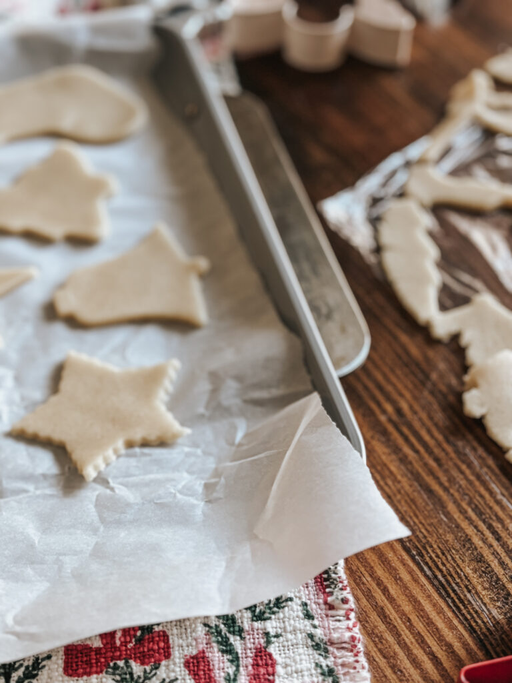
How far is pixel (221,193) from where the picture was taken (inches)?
22.0 in
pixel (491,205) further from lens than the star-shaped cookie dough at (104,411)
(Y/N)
Y
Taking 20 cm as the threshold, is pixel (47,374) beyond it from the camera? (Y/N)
Y
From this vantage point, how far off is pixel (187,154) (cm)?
58.5 cm
